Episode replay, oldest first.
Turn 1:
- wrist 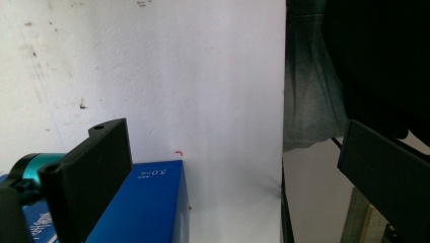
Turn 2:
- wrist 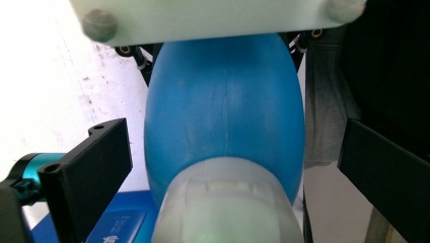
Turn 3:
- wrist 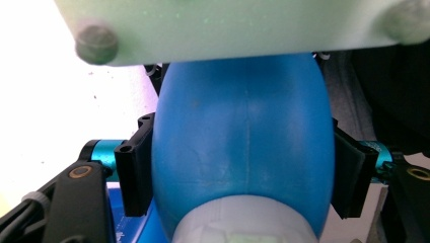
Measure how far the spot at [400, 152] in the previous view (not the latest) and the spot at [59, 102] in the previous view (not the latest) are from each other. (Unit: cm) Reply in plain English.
About 36.2 cm, straight-line.

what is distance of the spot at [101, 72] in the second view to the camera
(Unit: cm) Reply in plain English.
Its depth is about 28.8 cm.

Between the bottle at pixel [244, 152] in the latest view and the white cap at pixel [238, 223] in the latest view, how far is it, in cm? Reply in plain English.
That's roughly 1.9 cm.

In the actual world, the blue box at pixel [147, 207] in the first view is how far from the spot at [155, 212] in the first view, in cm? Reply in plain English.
About 1.1 cm apart.

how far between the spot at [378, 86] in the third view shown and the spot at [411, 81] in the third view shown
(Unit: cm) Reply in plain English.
3.5 cm

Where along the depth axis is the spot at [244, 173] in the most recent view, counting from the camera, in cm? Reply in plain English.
It's about 6.2 cm away.

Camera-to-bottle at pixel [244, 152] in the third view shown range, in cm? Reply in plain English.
6.2 cm from the camera.

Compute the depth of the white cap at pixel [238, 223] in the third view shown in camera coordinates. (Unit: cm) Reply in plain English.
5.3 cm, roughly.

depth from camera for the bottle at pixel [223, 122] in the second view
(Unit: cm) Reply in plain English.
Close to 8.8 cm.

